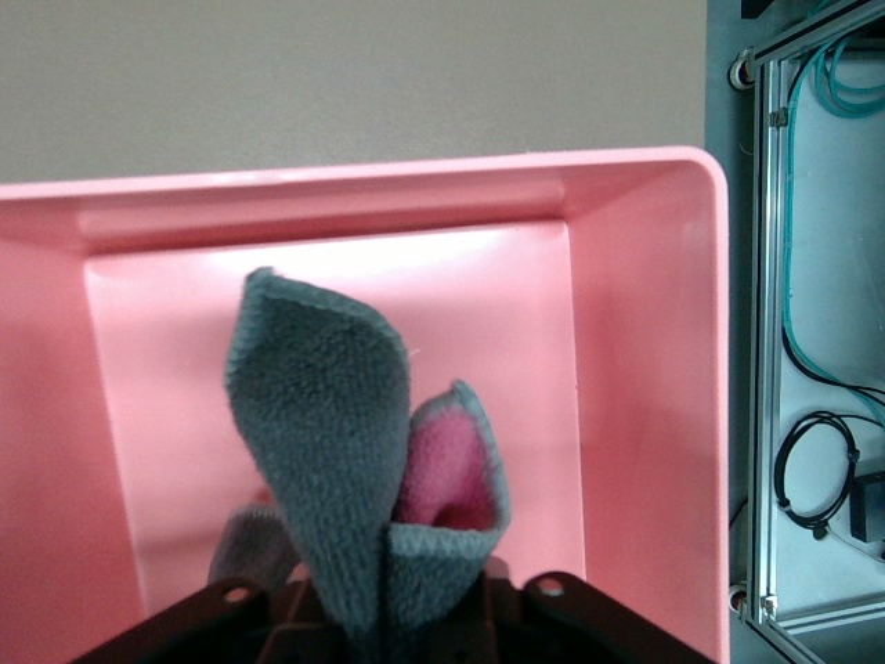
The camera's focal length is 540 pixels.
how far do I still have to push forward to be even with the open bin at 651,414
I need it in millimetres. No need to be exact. 51 mm.
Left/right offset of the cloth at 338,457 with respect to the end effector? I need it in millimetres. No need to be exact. It's 11 mm left.
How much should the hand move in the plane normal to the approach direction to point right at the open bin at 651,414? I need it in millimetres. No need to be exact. It's 94 mm right and 22 mm up in the gripper's frame.
